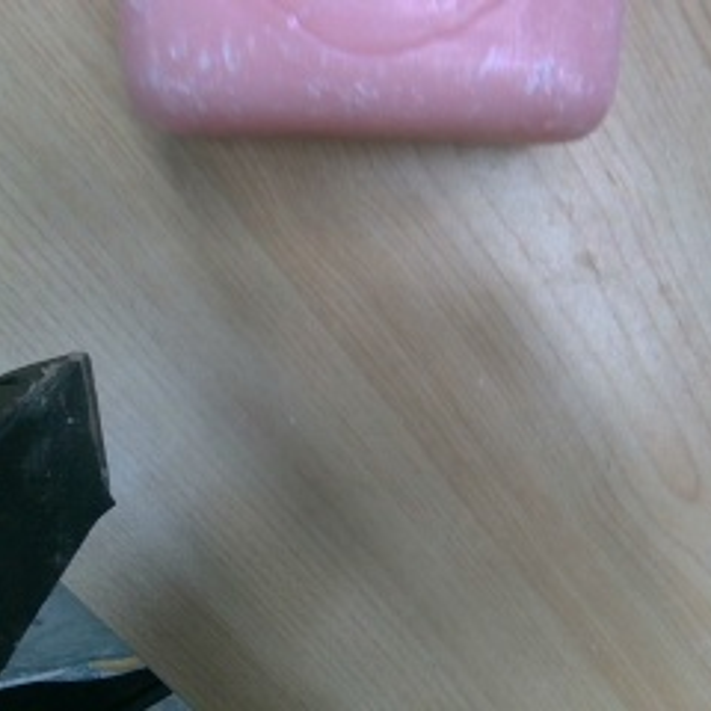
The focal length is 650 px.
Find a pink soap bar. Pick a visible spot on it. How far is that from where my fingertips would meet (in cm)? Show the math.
Where the fingertips would meet: pixel (435, 392), depth ≈ 11.2 cm
Pink soap bar: pixel (374, 69), depth ≈ 9.2 cm
Forward = object depth - fingertip depth = 9.2 - 11.2 = -2.0 cm
Right of the fingertips ≈ -1.0 cm
Down from the fingertips ≈ -4.7 cm
Distance = sqrt(forward^2 + right^2 + down^2) = sqrt((-2.0)^2 + (-1.0)^2 + (-4.7)^2) = 5.2 cm
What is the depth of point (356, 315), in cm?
13.3
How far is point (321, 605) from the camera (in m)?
0.147
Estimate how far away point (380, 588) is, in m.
0.148
